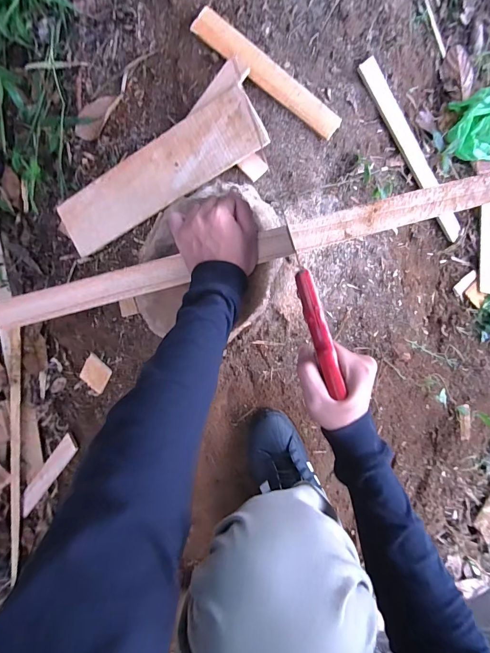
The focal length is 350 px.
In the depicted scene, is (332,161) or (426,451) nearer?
(332,161)

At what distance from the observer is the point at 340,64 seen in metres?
0.585

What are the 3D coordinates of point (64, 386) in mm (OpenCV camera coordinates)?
(-378, 126, 756)

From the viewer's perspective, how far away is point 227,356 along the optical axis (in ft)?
1.978

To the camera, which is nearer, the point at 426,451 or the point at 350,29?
the point at 350,29

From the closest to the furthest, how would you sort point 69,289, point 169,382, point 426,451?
1. point 169,382
2. point 69,289
3. point 426,451

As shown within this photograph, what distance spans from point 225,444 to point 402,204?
485 mm

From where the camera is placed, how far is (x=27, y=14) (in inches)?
23.24

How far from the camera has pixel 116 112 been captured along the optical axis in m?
0.607

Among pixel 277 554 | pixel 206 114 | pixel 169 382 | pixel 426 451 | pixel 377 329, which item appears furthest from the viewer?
pixel 426 451

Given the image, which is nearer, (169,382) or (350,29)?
(169,382)

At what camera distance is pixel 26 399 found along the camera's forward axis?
2.556ft

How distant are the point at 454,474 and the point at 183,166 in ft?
2.682

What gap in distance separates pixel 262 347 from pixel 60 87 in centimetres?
58.4

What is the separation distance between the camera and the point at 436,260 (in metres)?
0.706

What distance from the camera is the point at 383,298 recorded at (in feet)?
2.056

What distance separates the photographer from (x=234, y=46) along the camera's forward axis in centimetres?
55.7

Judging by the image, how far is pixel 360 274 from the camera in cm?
61.2

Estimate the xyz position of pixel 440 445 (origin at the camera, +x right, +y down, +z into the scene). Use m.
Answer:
(0.418, 0.251, 0.718)

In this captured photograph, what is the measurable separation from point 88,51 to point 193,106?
0.709 ft

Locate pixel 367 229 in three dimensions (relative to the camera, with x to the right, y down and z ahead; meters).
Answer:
(0.155, -0.121, 0.420)

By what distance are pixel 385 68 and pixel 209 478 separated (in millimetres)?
818

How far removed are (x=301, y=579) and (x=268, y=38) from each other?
2.403 feet
